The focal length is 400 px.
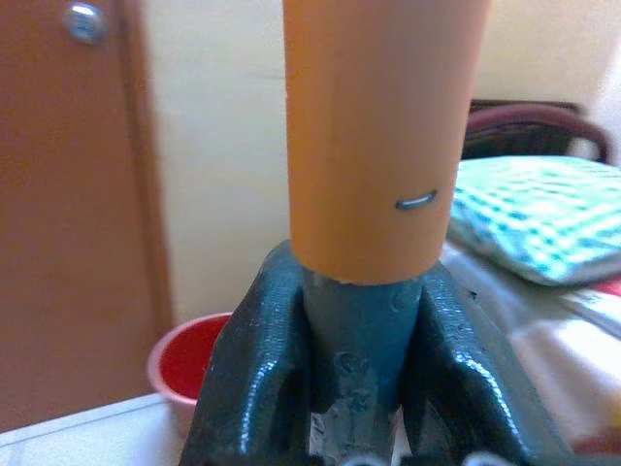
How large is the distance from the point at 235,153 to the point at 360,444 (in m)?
0.848

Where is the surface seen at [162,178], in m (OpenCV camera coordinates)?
(-0.326, -0.113, 0.846)

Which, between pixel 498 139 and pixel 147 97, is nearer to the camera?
pixel 147 97

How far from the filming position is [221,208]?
35.98 inches

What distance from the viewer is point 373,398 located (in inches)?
2.75

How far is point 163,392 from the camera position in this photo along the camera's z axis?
0.757 metres

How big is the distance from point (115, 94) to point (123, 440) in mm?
797

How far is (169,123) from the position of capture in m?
0.809

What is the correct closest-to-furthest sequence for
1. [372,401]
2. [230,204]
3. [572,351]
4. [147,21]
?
[372,401] < [572,351] < [147,21] < [230,204]

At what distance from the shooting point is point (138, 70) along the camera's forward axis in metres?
0.745

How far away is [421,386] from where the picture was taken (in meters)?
0.065

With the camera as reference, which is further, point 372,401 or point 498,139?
point 498,139

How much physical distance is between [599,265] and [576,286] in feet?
0.156

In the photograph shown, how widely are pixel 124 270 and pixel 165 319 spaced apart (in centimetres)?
17.1

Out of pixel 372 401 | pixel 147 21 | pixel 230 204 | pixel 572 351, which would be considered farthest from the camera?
pixel 230 204

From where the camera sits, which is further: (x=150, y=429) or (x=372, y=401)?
(x=150, y=429)

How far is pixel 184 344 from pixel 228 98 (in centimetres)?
56.3

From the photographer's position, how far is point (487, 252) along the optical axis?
68.8 cm

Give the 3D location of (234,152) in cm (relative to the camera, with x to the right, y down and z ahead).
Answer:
(-17.7, -17.3, 87.5)

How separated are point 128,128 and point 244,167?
247 millimetres

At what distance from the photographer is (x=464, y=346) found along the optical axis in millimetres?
59

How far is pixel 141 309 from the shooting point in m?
0.945

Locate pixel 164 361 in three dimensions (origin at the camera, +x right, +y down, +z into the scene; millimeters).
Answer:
(-321, 282, 841)
